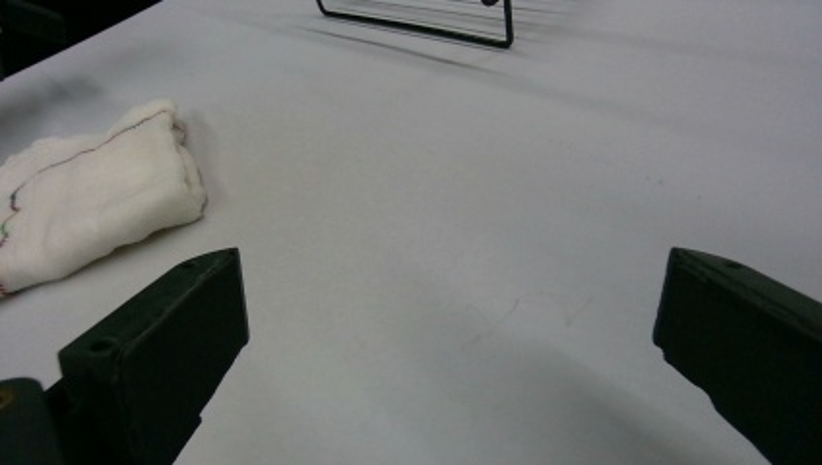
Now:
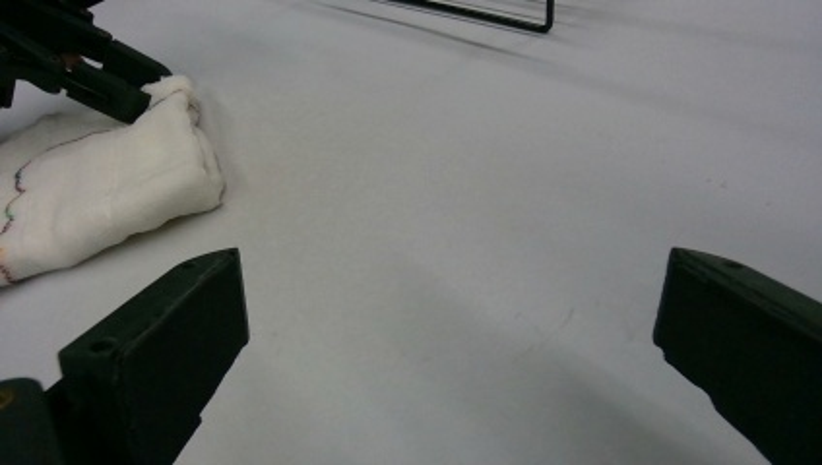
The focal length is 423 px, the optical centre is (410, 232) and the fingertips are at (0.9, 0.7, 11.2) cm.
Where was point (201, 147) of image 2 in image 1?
[184, 164]
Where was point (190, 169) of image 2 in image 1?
[173, 184]
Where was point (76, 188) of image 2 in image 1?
[66, 205]
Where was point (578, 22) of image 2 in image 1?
[537, 37]
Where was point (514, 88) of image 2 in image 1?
[476, 100]
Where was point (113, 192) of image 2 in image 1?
[100, 208]
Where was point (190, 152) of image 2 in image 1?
[173, 168]
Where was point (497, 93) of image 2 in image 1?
[460, 106]
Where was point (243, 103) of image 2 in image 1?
[227, 123]
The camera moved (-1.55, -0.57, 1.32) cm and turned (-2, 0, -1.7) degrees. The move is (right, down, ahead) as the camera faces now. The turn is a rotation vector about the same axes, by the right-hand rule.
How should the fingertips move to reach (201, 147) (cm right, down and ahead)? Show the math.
In image 1: (184, 164)
Lens distortion: small
Corrected for the turn = (184, 164) rotated by (2, 0, 1.7) degrees = (185, 142)
Shift in x = 185 - 201 = -16 px
Pixels from centre = 185 - 410 = -225 px
Depth = (focal length * move right - pixels from centre * move ahead) / shift = (423 * (-1.55) - (-225) * 1.32) / (-16) = (-655.65 - (-297)) / (-16) = -358.65 / (-16) = 22.4 cm
Right of the camera = (x - centre x) * depth / focal length = (201 - 410) * 22.4 / 423 = -11.1 cm
Down from the camera = (y - centre y) * depth / focal length = (147 - 232) * 22.4 / 423 = -4.5 cm
From the fingertips = (right, down, depth) - fingertips = (-11.1, -4.5, 22.4) - (0.9, 0.7, 11.2) = (-12.0, -5.2, 11.2) cm
Between the fingers? no
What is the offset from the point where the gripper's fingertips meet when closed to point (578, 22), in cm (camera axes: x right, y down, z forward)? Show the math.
In image 1: (537, 37)
Lens distortion: small
Corrected for the turn = (537, 37) rotated by (2, 0, 1.7) degrees = (545, 23)
Shift in x = 545 - 578 = -33 px
Pixels from centre = 545 - 410 = 135 px
Depth = (focal length * move right - pixels from centre * move ahead) / shift = (423 * (-1.55) - 135 * 1.32) / (-33) = (-655.65 - 178.2) / (-33) = -833.85 / (-33) = 25.3 cm
Right of the camera ~ 10.2 cm
Down from the camera ~ -12.7 cm
From the fingertips = (right, down, depth) - fingertips = (10.2, -12.7, 25.3) - (0.9, 0.7, 11.2) = (9.3, -13.4, 14.1) cm
Between the fingers? no
